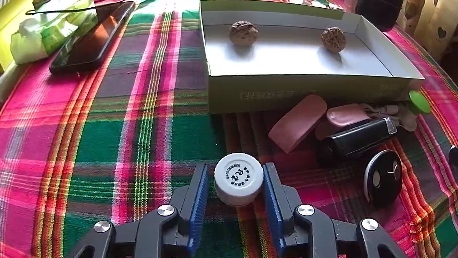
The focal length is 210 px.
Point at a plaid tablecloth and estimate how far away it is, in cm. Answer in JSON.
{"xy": [96, 143], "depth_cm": 13.3}
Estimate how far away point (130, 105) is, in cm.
15.9
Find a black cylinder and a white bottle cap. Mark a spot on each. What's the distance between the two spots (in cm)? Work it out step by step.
Black cylinder: pixel (356, 141), depth ~ 12.0 cm
White bottle cap: pixel (239, 182), depth ~ 10.8 cm
Difference across the image ~ 7.8 cm
Depth difference = 12.0 - 10.8 = 1.2 cm
Distance = sqrt(difference across the image**2 + depth difference**2) = sqrt(7.8**2 + 1.2**2) = 7.9 cm
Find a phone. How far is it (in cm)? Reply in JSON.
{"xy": [94, 39], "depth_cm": 20.6}
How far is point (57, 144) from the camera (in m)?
0.126
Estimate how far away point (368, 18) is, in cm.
30.0
